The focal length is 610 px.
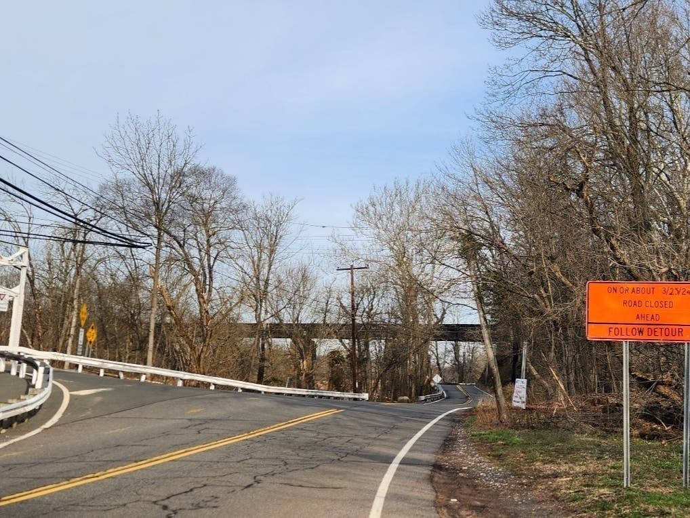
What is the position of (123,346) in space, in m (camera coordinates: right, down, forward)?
(-21.21, 8.41, 58.72)

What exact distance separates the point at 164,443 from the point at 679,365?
34.3 feet

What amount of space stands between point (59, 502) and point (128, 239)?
50.3ft

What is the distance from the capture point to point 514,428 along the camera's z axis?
678 inches

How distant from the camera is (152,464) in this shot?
9.38 m

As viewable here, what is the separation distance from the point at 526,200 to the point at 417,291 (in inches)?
199

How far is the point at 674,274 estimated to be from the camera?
1270cm

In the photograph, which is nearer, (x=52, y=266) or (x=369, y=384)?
(x=52, y=266)

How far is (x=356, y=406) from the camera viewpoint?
23.0 meters

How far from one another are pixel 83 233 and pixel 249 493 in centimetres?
4079

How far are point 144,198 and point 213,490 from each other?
1286 inches

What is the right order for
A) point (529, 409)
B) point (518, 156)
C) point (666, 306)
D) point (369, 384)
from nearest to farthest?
1. point (666, 306)
2. point (518, 156)
3. point (529, 409)
4. point (369, 384)

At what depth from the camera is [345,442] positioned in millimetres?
12992

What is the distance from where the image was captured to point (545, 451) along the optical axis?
11781 mm

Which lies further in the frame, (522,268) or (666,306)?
(522,268)

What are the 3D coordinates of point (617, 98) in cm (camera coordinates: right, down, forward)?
(647, -381, 1458)

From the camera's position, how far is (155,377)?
121 feet

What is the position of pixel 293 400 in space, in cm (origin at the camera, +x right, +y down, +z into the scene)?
(-190, 517, 2244)

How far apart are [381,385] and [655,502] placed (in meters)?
55.6

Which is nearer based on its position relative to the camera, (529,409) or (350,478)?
(350,478)

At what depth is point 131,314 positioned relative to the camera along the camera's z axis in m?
51.1

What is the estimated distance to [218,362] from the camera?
4256 cm

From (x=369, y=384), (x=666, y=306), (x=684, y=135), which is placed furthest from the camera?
(x=369, y=384)
